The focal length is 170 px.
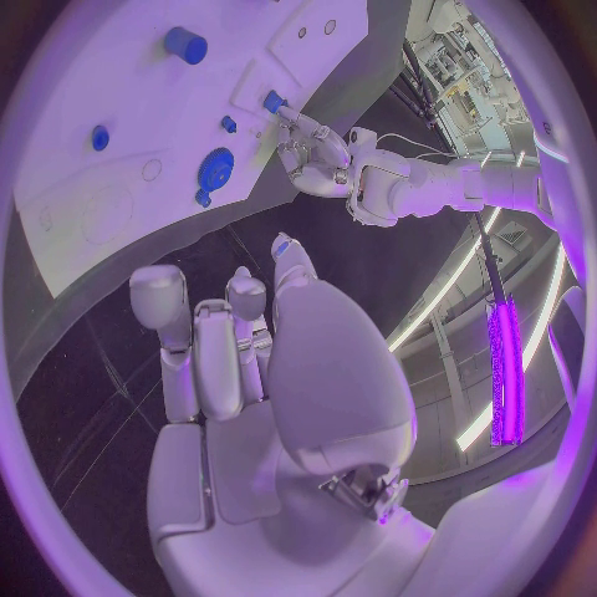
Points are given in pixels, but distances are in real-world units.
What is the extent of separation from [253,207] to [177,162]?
1.074 ft

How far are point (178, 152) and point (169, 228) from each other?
12.1 centimetres

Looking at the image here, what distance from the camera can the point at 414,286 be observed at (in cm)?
94.3

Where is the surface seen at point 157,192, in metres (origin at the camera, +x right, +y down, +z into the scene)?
(-0.170, -0.106, 0.154)

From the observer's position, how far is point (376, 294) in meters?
1.030

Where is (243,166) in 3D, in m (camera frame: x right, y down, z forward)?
(-0.093, -0.198, 0.270)

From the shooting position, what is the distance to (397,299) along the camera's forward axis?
1013 millimetres

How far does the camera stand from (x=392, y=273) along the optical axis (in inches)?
37.20

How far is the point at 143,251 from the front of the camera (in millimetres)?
201

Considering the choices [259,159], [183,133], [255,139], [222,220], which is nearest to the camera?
[183,133]

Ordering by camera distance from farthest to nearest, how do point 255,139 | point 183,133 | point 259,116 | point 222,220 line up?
1. point 222,220
2. point 255,139
3. point 259,116
4. point 183,133

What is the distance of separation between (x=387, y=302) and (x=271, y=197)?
939mm

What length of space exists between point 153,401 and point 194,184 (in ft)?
2.249

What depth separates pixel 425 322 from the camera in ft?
7.222

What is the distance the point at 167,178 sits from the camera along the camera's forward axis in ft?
0.503

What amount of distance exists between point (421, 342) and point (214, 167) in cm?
308.0

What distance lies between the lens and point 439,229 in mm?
734

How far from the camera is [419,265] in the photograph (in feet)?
2.863

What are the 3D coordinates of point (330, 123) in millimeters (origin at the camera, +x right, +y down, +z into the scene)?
(110, -410, 384)

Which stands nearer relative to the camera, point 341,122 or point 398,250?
point 341,122

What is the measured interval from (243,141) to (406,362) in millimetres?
3131

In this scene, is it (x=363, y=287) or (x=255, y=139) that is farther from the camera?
(x=363, y=287)

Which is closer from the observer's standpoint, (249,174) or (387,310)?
(249,174)
